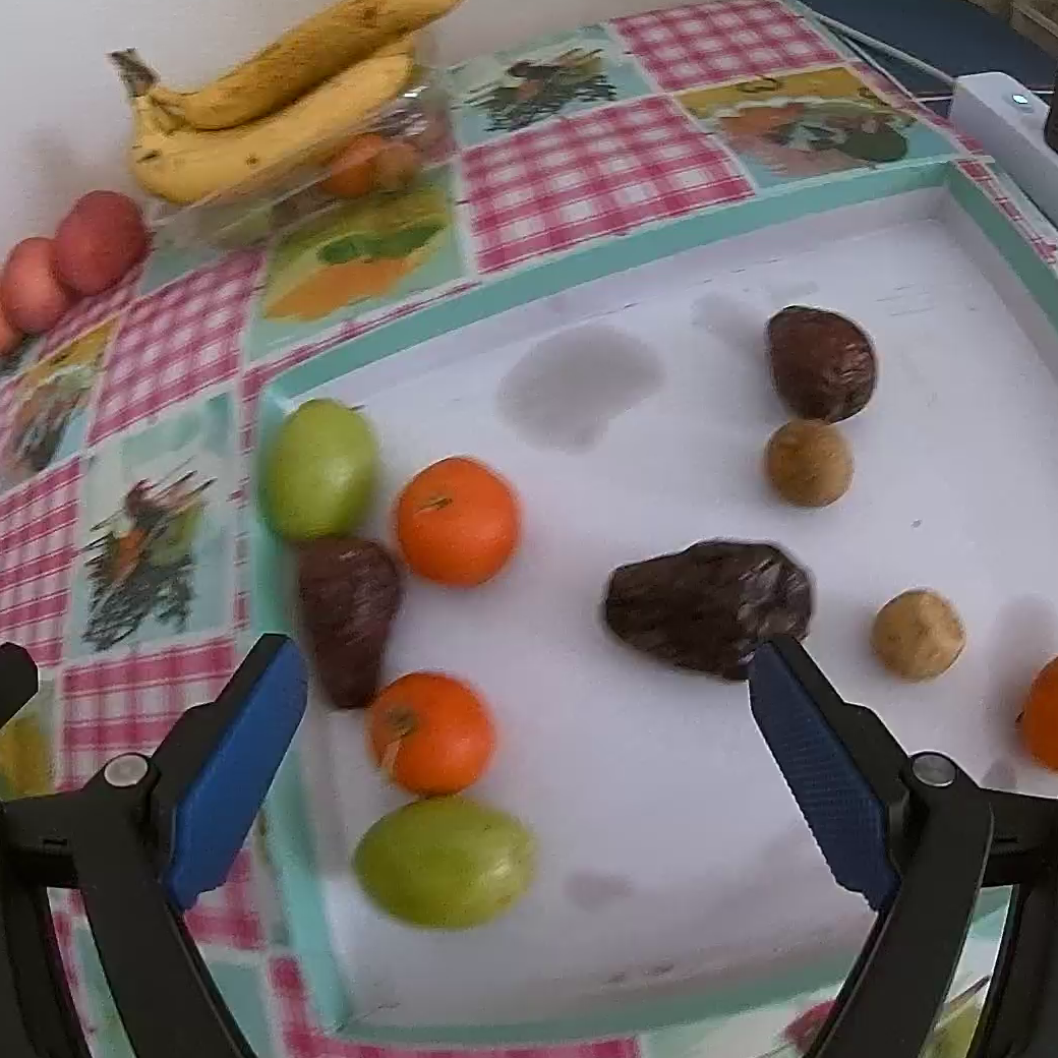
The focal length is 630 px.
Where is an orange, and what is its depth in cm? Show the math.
Location: (456, 515)
Edges: (428, 579), (485, 466)
Apparent span = sqrt((485 - 428)**2 + (579 - 466)**2) = 127 px
Actual span ~ 3.7 cm
Depth = focal length * actual span / apparent span = 630 * 3.7 / 127 = 18.4 cm
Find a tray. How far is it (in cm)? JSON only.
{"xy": [608, 377], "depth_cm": 21.5}
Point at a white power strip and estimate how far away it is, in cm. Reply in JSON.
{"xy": [1004, 116], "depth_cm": 19.9}
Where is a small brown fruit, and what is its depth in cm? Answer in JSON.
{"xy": [920, 635], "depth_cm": 13.1}
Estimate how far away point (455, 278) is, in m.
0.255
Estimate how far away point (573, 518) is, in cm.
19.5
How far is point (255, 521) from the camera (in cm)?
19.9
